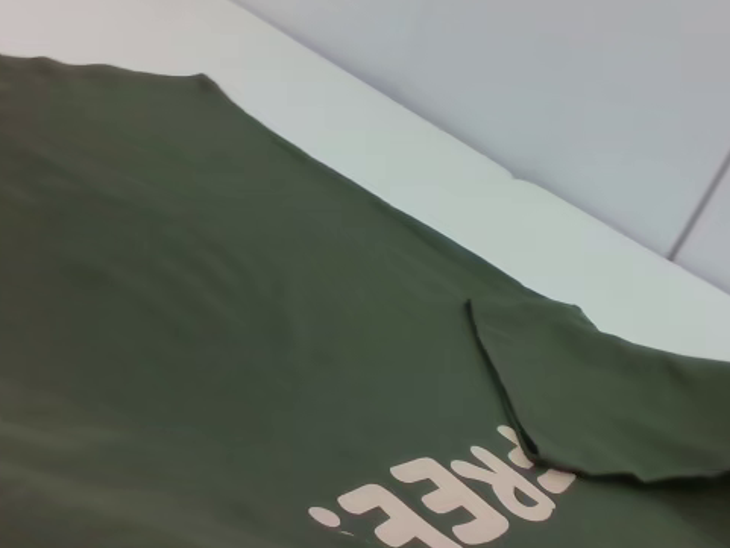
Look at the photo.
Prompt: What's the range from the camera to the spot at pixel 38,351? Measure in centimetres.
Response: 39.2 cm.

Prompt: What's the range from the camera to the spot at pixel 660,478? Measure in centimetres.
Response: 49.1 cm.

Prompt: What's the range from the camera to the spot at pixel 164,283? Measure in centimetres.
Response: 48.5 cm.

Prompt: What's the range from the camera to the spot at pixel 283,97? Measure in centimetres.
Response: 91.0 cm.

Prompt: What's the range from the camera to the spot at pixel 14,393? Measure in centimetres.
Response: 36.1 cm.

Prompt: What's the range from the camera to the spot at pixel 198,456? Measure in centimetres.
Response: 36.9 cm.

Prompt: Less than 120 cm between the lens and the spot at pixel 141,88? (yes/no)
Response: Yes.

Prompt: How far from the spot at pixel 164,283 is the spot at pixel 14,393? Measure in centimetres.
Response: 13.4 cm.

